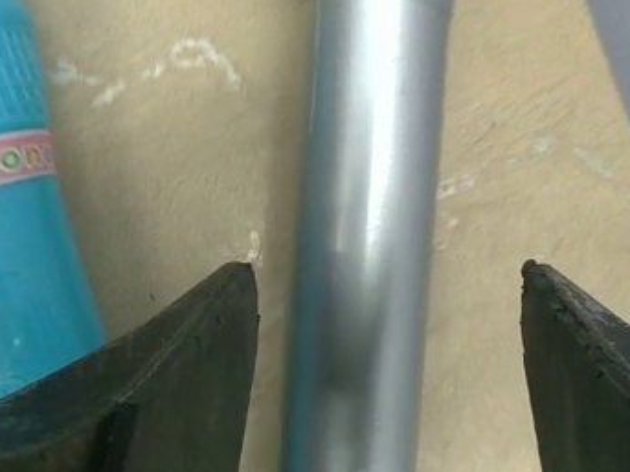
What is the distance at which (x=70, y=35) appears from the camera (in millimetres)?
197

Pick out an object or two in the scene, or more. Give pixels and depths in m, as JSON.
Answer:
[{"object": "silver microphone", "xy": [364, 193], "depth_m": 0.174}]

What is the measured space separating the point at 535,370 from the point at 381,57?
0.248 feet

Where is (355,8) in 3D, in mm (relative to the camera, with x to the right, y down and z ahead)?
(9, -50, 173)

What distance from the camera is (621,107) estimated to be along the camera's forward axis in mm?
224

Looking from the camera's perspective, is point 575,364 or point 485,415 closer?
point 575,364

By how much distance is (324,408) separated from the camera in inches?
6.94

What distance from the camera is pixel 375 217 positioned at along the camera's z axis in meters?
0.17

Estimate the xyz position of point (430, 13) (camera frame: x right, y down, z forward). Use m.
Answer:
(0.026, -0.050, 0.176)

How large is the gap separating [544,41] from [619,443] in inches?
6.23

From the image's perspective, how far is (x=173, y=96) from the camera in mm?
201

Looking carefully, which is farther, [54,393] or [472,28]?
[472,28]

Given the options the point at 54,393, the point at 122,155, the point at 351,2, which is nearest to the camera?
the point at 54,393

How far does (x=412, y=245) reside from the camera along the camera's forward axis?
177 mm

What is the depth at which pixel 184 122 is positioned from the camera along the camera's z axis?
201 millimetres

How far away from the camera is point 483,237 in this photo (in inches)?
8.48

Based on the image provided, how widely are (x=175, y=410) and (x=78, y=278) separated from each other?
0.08 meters
